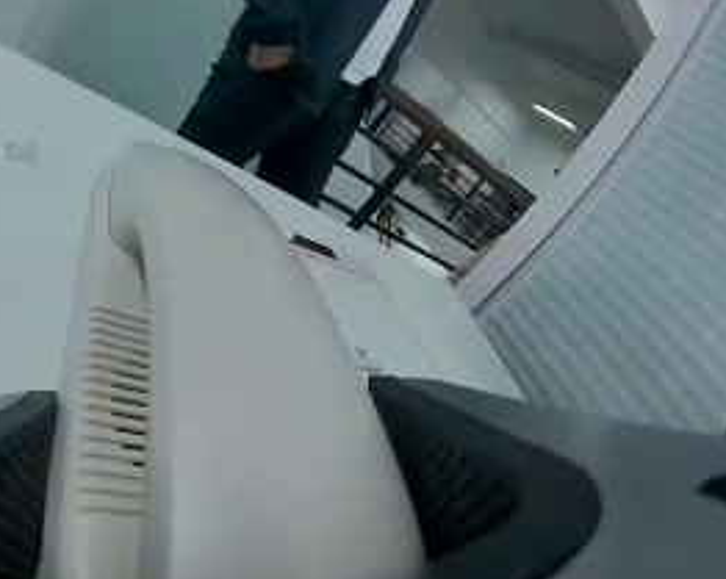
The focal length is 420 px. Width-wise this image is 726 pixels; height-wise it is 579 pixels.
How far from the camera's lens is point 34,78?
0.798 ft

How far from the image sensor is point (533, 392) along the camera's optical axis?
2.073ft

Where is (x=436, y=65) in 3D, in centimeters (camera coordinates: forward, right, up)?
(379.5, 82.2, 208.3)

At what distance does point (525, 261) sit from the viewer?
0.661 meters

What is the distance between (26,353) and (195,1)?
46.37 inches

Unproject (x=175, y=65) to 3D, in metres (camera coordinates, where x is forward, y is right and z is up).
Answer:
(1.011, -0.518, 0.652)

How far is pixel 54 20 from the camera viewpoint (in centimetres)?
76.8

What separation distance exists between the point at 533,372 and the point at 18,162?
2.180ft

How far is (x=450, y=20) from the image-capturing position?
11.337ft

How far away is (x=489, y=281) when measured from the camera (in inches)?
27.01

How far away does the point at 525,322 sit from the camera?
2.161 feet

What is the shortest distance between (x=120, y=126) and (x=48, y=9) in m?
0.982

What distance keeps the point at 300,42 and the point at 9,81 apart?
1.733 feet

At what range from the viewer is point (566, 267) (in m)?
0.628

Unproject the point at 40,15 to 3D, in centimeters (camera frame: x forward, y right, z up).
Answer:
(73.8, -85.3, 74.2)

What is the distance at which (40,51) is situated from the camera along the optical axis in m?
0.803
